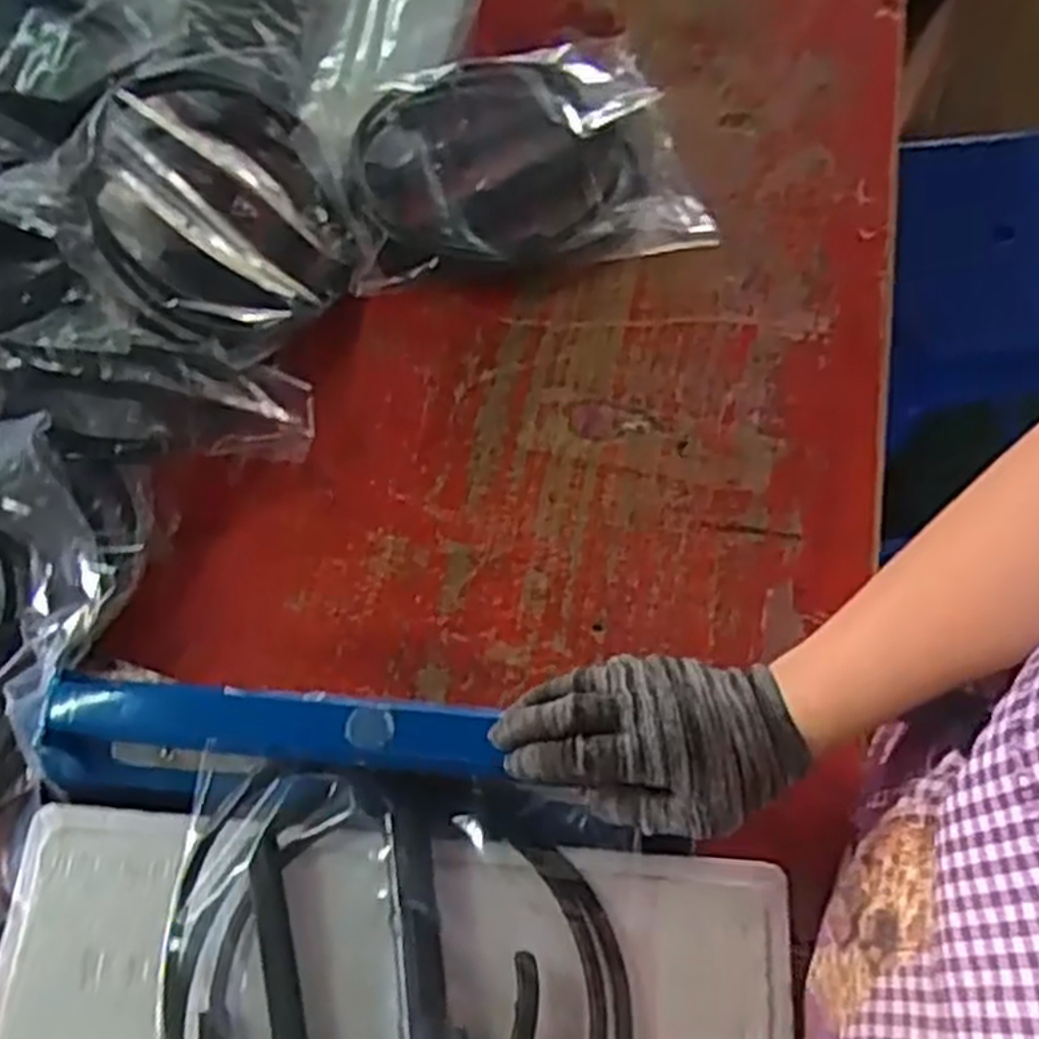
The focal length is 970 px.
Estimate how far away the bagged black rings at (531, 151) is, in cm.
78.9
